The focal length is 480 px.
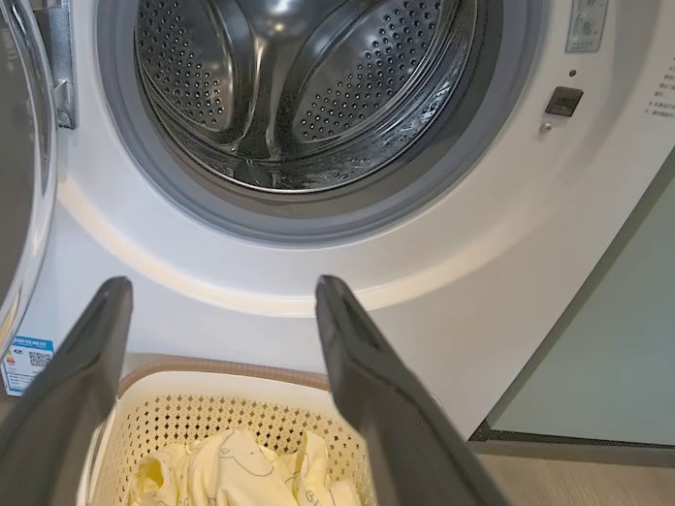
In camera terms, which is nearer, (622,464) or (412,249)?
(412,249)

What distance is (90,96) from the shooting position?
0.34 metres

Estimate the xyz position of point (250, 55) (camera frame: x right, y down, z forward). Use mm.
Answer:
(-65, -152, 356)

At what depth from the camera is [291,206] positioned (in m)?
0.44

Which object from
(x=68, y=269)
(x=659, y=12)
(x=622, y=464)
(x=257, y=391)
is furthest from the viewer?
(x=622, y=464)

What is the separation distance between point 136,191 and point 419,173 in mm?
248

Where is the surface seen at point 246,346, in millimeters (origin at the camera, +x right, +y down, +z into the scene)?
(-97, 102, 514)

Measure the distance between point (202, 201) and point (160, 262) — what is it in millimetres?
81

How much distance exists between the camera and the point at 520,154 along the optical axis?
428 millimetres

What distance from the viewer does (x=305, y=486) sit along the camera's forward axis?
0.48 metres

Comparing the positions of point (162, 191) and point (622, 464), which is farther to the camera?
point (622, 464)

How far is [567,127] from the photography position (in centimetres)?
41.6

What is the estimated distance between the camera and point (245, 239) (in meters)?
0.45

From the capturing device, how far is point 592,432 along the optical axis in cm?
67.7

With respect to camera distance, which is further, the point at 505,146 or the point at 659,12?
the point at 505,146

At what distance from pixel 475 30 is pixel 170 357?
1.386ft

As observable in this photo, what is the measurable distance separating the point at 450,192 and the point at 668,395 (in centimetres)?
40.2

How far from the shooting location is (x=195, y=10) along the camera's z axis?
0.33m

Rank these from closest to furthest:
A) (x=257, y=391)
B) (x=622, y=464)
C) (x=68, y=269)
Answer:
(x=68, y=269) → (x=257, y=391) → (x=622, y=464)

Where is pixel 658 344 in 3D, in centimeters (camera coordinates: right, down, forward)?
(32.7, 9.4, 57.8)

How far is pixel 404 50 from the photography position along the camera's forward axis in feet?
1.22

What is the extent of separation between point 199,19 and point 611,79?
30.9 centimetres

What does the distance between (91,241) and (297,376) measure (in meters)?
0.27
